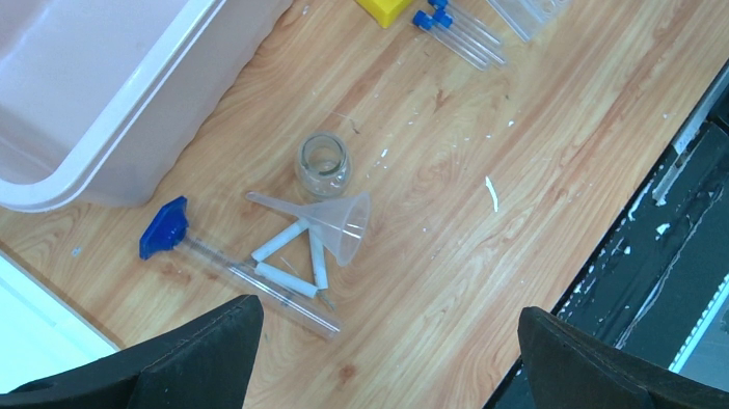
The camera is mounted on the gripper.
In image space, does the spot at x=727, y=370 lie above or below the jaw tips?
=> below
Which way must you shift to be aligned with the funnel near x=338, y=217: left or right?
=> left
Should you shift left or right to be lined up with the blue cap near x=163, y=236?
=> left
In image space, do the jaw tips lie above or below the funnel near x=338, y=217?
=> below
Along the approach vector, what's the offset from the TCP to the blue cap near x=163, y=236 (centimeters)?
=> 14.5 centimeters
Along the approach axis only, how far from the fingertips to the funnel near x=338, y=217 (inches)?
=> 6.6 inches
